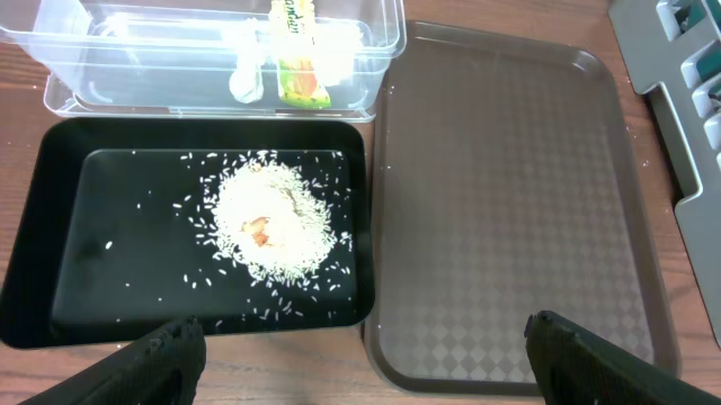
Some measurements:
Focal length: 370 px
The left-right offset of the black tray at (88, 293) with respect to the end effector is 23 cm left.
Measured along the approach axis, the fingertips are short of the black tray at (88, 293) by 16 cm.
